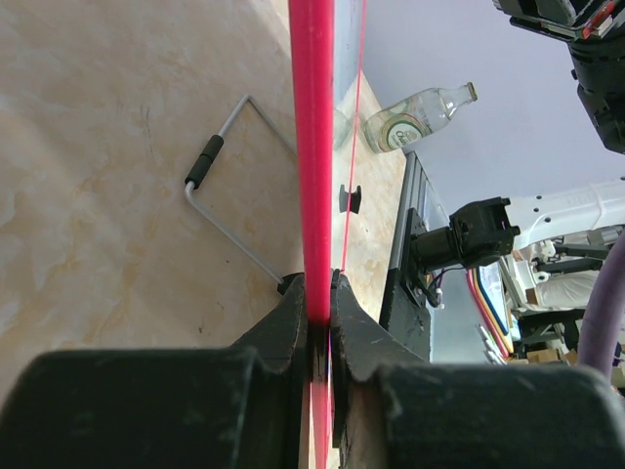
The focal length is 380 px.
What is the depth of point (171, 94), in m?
0.270
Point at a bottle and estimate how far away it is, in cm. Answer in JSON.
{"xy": [426, 111], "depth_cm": 55.6}
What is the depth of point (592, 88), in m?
0.300
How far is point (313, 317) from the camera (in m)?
0.096
